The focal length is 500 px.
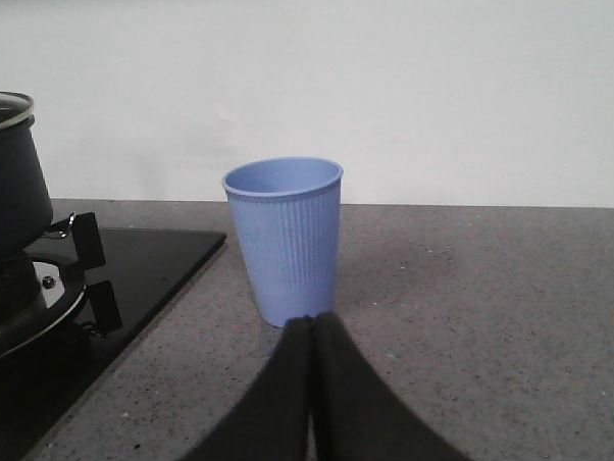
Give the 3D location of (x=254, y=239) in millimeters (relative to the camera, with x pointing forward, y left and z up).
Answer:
(326, 34, -6)

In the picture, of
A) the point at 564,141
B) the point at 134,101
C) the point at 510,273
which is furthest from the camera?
the point at 134,101

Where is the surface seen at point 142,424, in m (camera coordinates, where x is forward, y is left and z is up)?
(0.287, 0.092, -0.109)

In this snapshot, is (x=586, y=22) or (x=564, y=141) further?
(x=564, y=141)

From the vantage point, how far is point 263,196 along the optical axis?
304mm

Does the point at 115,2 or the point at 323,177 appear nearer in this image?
the point at 323,177

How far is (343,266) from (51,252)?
0.27 metres

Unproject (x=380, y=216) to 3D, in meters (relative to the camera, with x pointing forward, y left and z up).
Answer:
(0.534, -0.080, 0.015)

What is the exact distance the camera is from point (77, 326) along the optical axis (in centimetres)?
37.3

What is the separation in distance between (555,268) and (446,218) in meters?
0.13

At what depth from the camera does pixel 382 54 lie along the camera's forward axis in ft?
1.66

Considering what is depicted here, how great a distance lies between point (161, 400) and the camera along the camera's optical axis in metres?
0.30

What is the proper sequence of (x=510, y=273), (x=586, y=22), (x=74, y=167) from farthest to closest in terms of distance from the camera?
(x=74, y=167)
(x=586, y=22)
(x=510, y=273)

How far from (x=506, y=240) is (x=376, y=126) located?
179 millimetres

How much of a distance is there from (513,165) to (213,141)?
33.6cm

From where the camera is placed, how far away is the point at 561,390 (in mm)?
285

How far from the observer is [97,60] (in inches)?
22.93

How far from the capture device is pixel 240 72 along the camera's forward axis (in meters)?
0.55

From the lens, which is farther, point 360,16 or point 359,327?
point 360,16

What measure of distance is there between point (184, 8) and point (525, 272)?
43.3 centimetres

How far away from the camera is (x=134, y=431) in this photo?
0.28 metres

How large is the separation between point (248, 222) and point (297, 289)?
0.06 m

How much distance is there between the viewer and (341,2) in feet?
1.63
